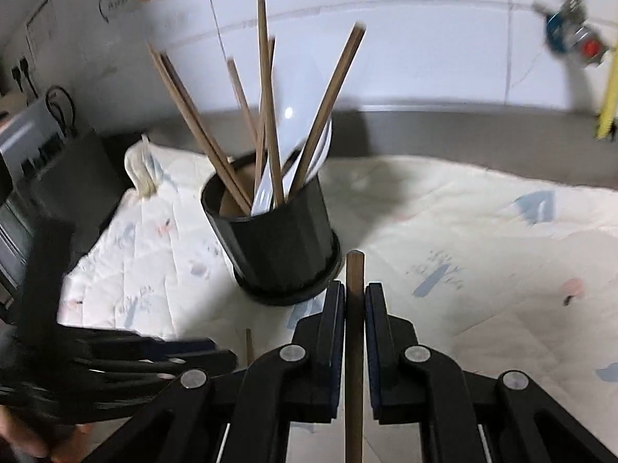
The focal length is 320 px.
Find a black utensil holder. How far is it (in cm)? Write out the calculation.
Location: (285, 253)
Endpoints: (224, 249), (327, 215)
Apparent size = sqrt((327 - 224)^2 + (249 - 215)^2) = 108 px
Actual size ≈ 9.3 cm
Depth = focal length * actual size / apparent size = 320 * 9.3 / 108 = 27.6 cm
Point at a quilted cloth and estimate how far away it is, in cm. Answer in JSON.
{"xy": [577, 288], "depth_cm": 24.0}
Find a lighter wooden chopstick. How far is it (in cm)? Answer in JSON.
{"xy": [270, 128], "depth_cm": 19.5}
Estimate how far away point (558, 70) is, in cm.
26.2
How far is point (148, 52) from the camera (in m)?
0.360
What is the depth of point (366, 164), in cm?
36.6
